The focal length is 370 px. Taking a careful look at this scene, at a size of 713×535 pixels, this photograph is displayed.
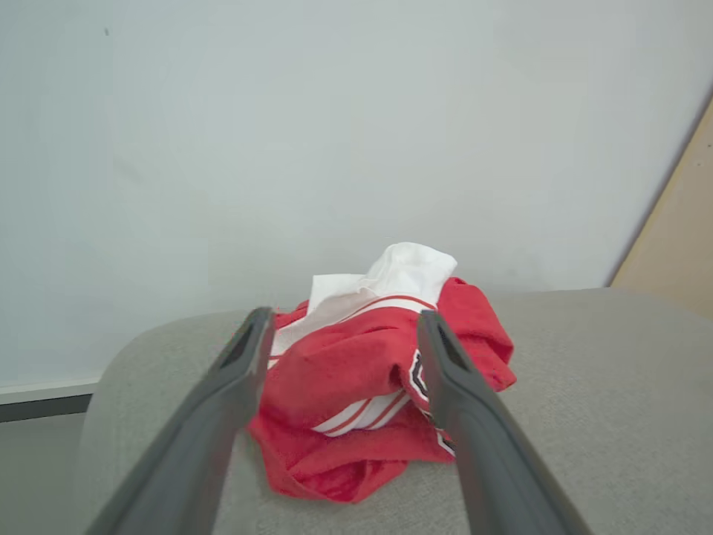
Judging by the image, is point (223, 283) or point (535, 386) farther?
point (223, 283)

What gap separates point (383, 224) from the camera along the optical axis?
27.99 inches

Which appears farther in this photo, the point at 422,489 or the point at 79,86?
the point at 79,86

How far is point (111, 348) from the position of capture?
1.911 feet

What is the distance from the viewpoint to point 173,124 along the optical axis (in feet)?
1.617

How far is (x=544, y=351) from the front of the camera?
1.291 feet

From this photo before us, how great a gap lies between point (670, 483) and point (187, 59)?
2.153ft

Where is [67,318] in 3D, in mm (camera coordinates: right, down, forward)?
(-442, 77, 532)

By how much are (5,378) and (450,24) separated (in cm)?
89.4

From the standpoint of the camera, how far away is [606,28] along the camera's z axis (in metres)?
0.723

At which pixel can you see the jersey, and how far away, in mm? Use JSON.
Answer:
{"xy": [358, 386], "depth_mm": 188}

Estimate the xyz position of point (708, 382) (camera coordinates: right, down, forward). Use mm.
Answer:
(395, 128, 387)

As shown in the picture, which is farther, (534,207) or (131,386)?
(534,207)

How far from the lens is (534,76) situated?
0.701 meters

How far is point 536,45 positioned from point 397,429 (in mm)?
733

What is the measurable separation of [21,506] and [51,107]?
53.0cm

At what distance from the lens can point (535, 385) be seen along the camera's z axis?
0.337 m

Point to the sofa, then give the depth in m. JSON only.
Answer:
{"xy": [618, 416], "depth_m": 0.313}

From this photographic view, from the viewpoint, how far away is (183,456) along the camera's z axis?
60 millimetres
